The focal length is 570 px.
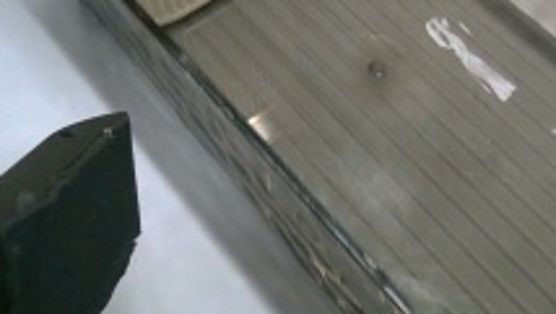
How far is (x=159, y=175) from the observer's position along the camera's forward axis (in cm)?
22.4

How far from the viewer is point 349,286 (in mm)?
154

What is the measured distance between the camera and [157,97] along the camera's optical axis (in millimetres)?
238

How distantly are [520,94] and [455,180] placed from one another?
0.162 ft

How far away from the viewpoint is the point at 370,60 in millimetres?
238

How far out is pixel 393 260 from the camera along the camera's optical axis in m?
0.205

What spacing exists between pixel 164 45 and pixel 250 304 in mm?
96

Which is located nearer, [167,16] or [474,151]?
[474,151]

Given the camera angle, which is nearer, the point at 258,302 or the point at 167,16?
the point at 258,302

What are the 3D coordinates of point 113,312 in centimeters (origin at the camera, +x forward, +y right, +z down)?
(20.5, -5.6, 5.3)

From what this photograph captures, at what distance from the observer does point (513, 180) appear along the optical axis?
0.700ft

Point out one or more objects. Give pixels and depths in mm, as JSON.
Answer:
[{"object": "bare tray floor", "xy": [424, 146], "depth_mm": 221}]

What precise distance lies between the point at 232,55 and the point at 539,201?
13.7cm

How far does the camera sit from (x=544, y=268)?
20.0 centimetres

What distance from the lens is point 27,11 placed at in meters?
0.259

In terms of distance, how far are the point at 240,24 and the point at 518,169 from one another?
5.19 inches

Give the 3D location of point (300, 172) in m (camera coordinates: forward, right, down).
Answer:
(0.220, 0.009, 0.006)
